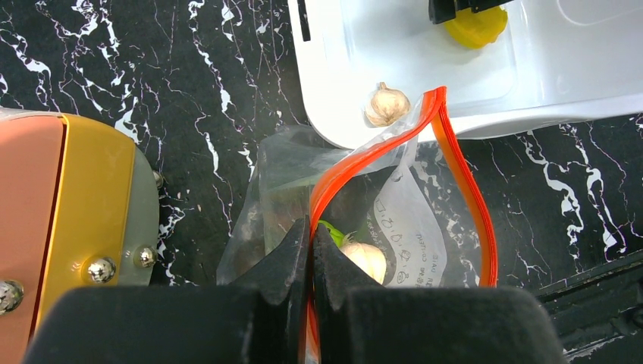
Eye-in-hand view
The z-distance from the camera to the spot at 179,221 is 15 in.
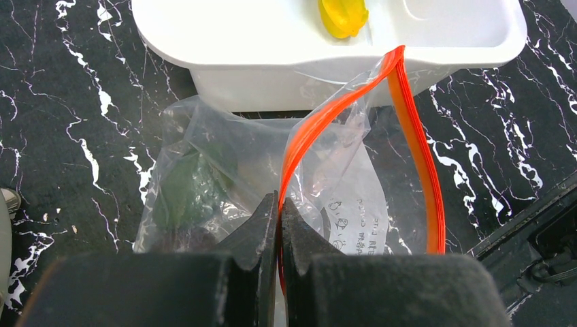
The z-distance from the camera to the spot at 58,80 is 12 in.
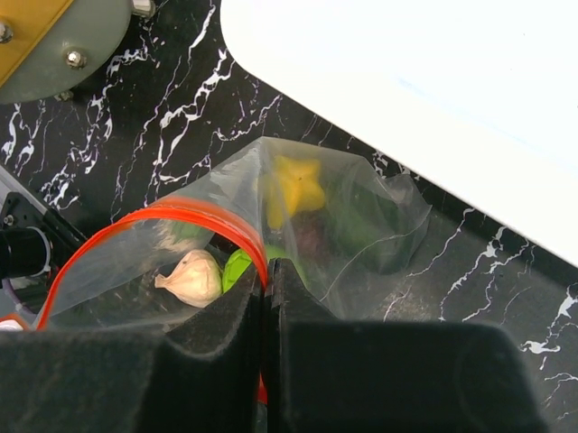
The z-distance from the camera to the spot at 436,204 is 13 in.
